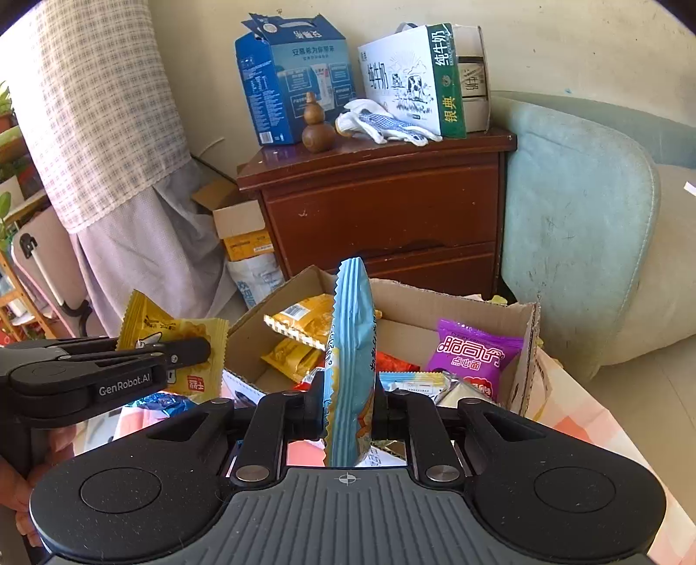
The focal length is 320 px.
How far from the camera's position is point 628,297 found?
304 mm

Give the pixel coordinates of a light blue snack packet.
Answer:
(352, 347)

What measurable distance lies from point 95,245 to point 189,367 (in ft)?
1.903

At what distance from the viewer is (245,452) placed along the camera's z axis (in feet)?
0.206

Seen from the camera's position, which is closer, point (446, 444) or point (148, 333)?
point (446, 444)

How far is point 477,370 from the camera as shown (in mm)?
274

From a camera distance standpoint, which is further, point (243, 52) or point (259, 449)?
point (243, 52)

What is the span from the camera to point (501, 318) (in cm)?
31.7

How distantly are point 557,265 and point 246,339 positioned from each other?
45.1 cm

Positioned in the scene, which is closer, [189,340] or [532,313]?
[189,340]

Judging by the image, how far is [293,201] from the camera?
1.742 ft

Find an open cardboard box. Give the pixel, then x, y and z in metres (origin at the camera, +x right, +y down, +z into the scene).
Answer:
(460, 306), at (0.122, 0.006, 0.340)

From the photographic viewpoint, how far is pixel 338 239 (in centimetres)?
58.2

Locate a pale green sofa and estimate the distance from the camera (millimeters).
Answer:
(578,208), 342 millimeters

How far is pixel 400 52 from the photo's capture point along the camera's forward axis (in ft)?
1.490

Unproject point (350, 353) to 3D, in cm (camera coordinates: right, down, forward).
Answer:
(0.0, 1.4, 8.7)

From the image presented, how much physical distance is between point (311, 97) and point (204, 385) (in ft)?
1.524

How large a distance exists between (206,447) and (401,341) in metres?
0.329

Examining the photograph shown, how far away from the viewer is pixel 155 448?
5.8 cm

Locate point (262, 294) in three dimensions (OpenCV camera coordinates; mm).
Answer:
(-218, -16, 799)
